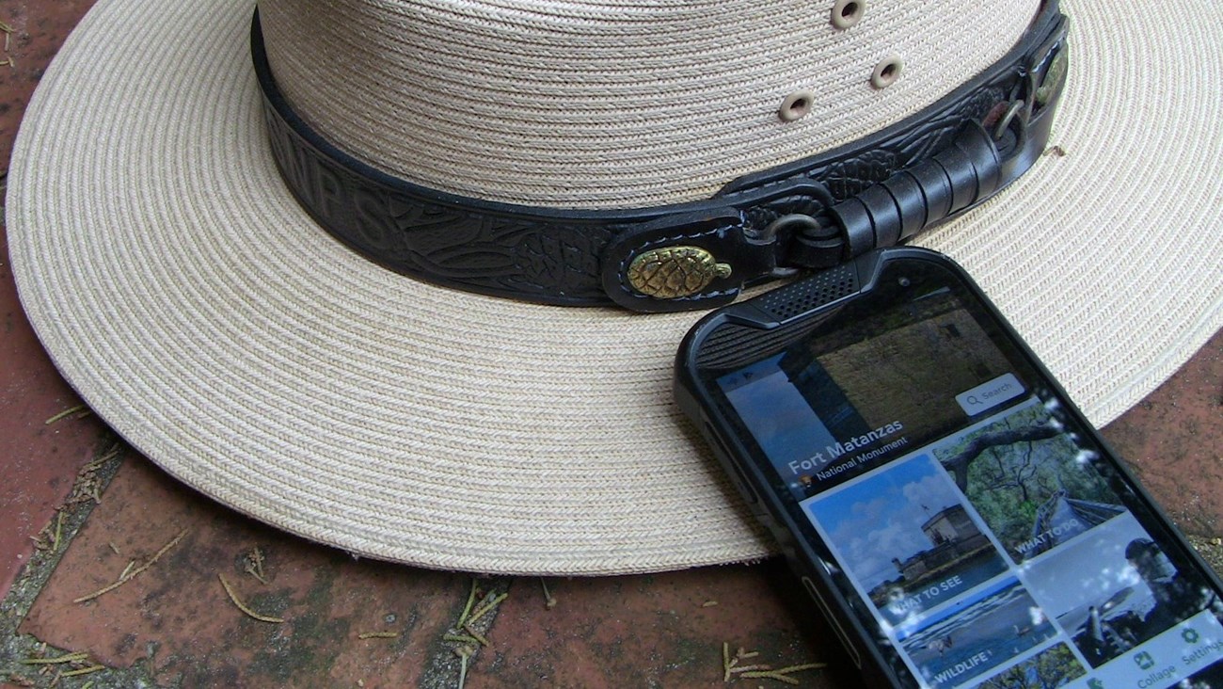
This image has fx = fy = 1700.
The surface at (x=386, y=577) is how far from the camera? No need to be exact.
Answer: 44 centimetres.
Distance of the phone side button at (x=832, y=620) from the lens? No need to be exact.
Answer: 40 centimetres.
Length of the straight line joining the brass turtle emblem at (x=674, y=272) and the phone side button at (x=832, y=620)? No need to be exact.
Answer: 10 centimetres.
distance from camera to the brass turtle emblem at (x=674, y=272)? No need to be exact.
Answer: 43 centimetres.
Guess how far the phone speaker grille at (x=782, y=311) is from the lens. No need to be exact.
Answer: 43 centimetres.
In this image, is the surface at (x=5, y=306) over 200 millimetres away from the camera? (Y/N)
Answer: Y.
